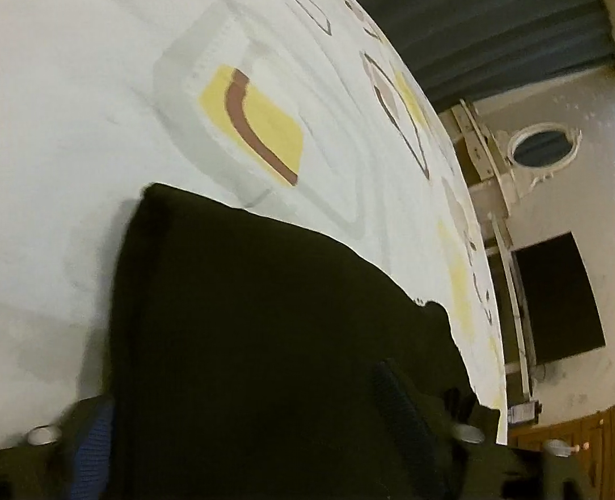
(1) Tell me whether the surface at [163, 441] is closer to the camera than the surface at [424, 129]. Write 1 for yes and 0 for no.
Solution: 1
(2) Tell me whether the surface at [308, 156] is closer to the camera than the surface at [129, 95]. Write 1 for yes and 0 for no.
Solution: 0
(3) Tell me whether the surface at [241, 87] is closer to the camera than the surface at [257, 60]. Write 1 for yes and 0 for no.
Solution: 1
